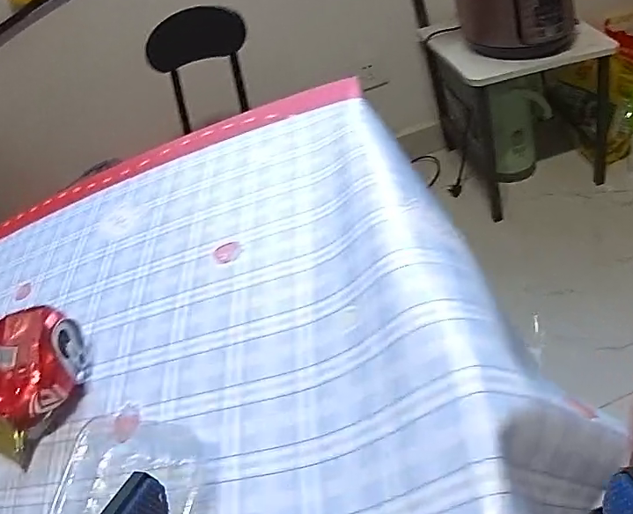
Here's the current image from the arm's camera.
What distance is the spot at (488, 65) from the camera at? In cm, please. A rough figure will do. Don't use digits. one hundred ten centimetres
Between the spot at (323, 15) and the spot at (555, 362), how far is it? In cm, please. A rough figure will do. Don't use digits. one hundred two centimetres
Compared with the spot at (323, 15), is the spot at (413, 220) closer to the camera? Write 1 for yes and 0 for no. 1
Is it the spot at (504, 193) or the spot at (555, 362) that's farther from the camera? the spot at (504, 193)
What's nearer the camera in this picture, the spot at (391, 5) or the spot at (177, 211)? the spot at (177, 211)
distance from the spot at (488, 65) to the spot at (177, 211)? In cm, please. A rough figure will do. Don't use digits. eighty-six centimetres
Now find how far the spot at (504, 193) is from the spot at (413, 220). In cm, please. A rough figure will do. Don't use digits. one hundred eighteen centimetres
